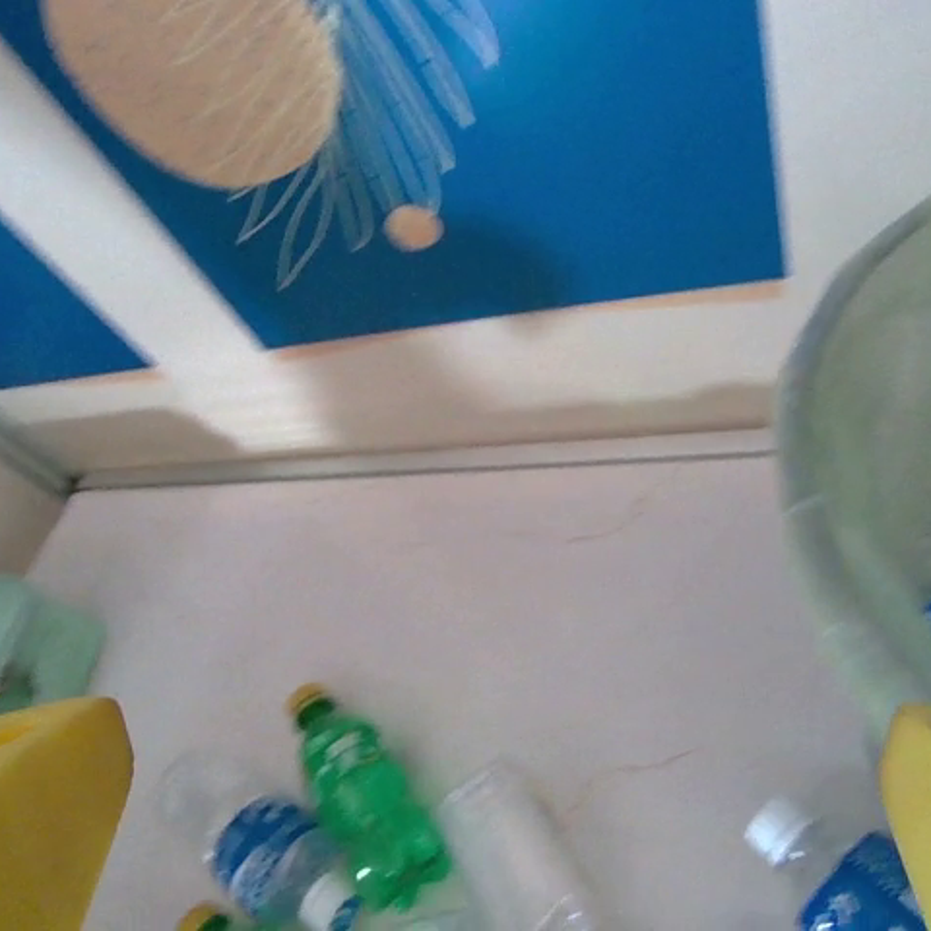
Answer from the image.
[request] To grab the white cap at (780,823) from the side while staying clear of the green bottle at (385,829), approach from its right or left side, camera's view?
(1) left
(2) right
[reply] (2)
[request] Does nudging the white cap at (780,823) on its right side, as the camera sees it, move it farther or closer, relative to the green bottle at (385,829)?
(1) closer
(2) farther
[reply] (1)
